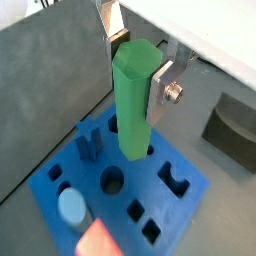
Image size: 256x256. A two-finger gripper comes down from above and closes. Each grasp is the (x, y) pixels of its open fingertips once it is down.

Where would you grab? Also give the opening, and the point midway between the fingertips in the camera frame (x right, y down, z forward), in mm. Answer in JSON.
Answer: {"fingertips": [[71, 149], [106, 134]], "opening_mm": 66, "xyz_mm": [-66, 17, 288]}

